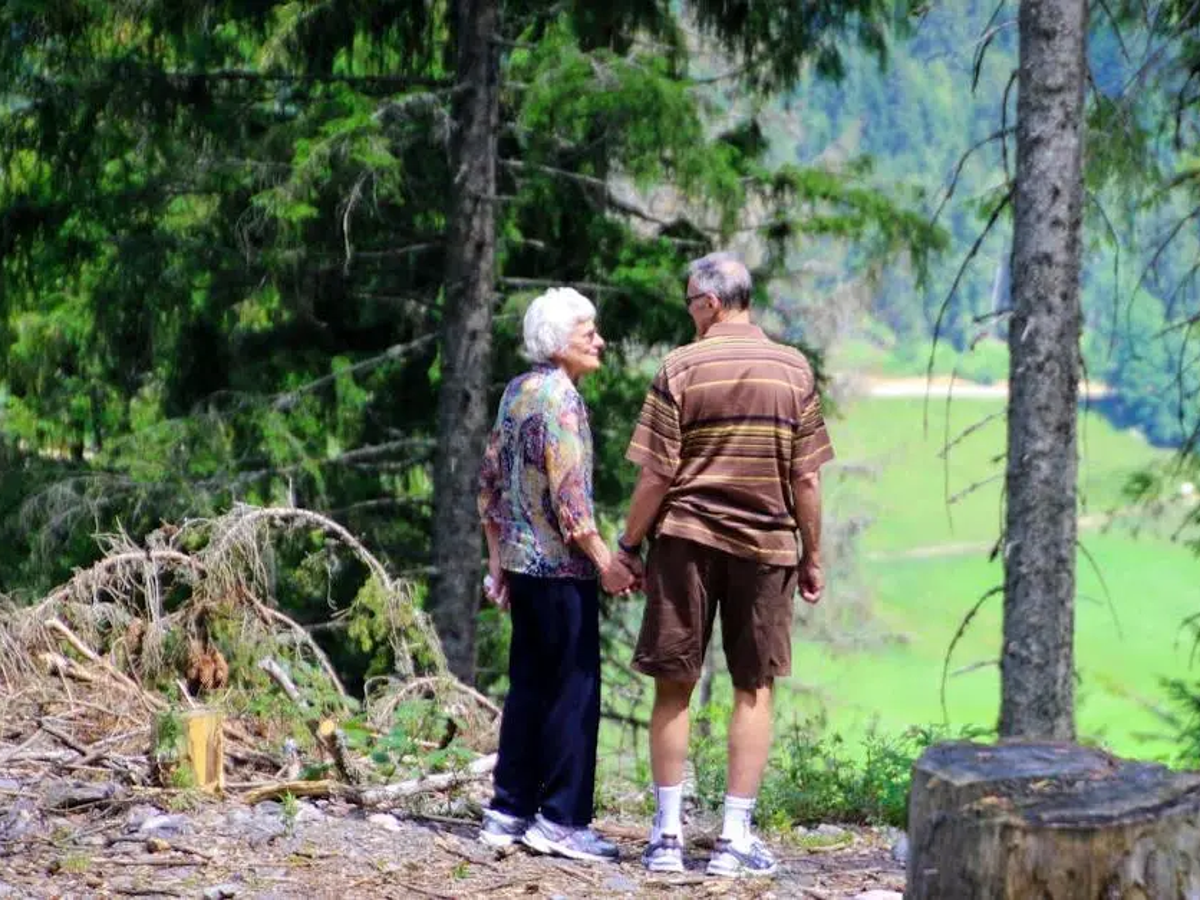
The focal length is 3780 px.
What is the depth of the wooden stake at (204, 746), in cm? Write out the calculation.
Opposite edges: (203, 709), (205, 793)
Real size ≈ 30.4 cm
Size in pixels = √((205 − 203)² + (793 − 709)²) = 84 px
Depth = focal length × real size ÷ size in pixels = 3780 × 30.4 ÷ 84 = 1368.0 cm
